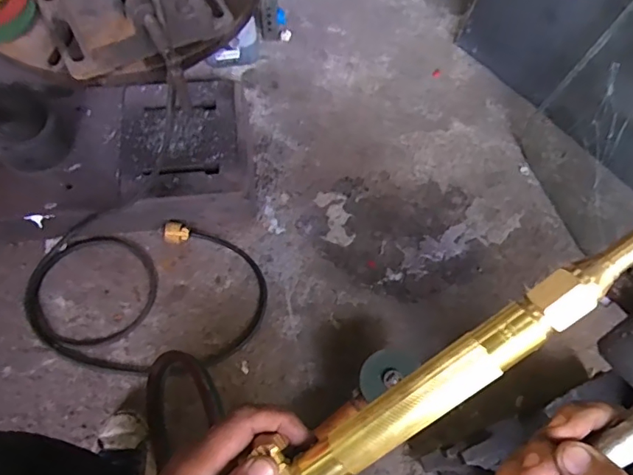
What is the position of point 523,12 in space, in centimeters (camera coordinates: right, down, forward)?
(44.9, -47.8, 113.7)

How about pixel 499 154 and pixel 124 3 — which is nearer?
pixel 124 3

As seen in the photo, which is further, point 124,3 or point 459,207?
point 459,207

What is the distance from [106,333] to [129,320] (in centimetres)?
4.7

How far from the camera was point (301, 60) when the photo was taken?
1.233 meters

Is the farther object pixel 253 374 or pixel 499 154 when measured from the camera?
pixel 499 154

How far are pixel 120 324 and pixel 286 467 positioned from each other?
2.327 ft

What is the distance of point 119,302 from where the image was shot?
919mm

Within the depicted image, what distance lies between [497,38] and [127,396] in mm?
1105

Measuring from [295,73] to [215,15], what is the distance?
1.894 feet

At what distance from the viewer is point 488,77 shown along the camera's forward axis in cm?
123.0

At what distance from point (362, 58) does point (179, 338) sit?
80.0 cm

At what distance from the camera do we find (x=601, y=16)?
3.290ft

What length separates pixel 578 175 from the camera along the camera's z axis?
3.541 feet

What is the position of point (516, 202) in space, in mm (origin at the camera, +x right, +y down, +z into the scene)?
(417, -67, 1043)

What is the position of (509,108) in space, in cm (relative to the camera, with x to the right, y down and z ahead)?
(44.6, -29.0, 118.1)

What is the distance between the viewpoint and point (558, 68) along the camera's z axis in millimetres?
1102

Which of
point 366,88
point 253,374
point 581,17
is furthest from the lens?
point 366,88

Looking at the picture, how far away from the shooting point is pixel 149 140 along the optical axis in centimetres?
101.4

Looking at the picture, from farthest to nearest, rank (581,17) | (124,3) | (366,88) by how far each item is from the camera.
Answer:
(366,88), (581,17), (124,3)

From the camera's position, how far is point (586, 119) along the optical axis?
0.999 m

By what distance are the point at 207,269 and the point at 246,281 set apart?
0.262ft

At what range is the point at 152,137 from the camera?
1.019 meters
